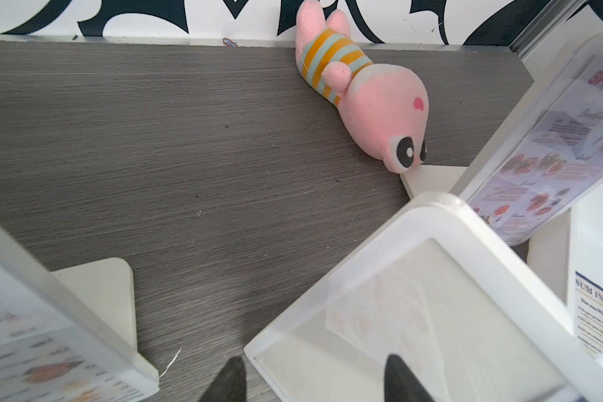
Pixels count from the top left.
To keep away from the pink plush toy @ column 379, row 98, should the gripper head left or head right?
Answer: Left
To move toward the pink plush toy @ column 379, row 98, should the gripper go up or down in the image?
Answer: Up
